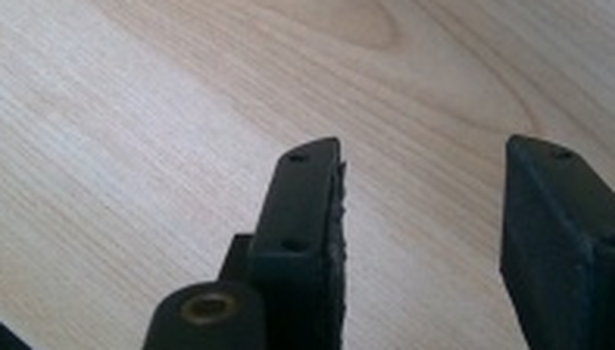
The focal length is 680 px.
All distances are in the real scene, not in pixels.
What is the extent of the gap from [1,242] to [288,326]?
138 mm

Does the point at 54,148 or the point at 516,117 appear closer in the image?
the point at 516,117

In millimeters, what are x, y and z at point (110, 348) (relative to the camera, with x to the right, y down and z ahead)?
(-50, 45, 183)

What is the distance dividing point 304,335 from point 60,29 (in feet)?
0.451

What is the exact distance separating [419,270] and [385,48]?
54 millimetres

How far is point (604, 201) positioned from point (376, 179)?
0.290ft

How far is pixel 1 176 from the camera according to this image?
18.9 cm

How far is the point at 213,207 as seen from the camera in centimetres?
17.5

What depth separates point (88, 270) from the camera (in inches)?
7.23

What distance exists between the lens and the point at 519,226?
9.3 cm

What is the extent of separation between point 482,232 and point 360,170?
0.108 feet

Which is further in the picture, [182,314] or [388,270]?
[388,270]

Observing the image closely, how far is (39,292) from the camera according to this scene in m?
0.187

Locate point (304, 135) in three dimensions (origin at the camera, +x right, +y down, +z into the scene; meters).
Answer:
(0.000, -0.010, 0.169)

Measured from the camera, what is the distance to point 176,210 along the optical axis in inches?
6.98

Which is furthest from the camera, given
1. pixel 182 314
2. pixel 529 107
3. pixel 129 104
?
pixel 129 104

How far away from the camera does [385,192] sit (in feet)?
0.539

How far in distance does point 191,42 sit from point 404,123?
0.058m

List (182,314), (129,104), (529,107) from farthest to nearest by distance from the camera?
(129,104), (529,107), (182,314)

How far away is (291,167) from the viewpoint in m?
0.096

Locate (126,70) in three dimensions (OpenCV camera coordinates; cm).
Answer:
(-4.6, -2.7, 18.0)

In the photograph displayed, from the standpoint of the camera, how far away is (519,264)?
93 millimetres

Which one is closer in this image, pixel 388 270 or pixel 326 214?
pixel 326 214
